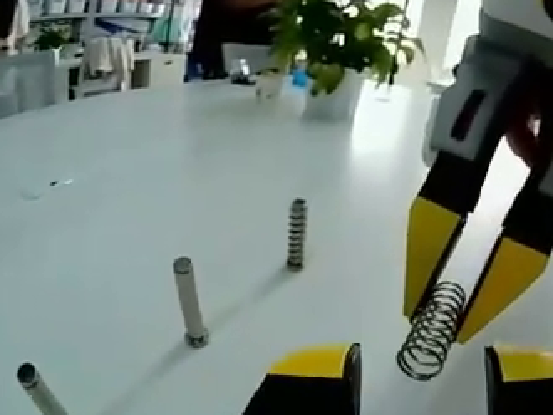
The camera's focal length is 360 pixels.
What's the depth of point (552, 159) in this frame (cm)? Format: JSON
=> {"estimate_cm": 10.9}
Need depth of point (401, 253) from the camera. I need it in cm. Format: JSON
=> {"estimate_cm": 31.5}
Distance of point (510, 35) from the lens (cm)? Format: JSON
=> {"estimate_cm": 11.4}
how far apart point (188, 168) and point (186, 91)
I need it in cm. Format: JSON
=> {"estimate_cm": 71.6}
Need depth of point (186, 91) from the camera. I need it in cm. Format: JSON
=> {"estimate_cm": 110.9}
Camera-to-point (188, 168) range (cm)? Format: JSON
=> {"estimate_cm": 49.3}
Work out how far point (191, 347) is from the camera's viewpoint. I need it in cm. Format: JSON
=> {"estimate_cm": 21.1}
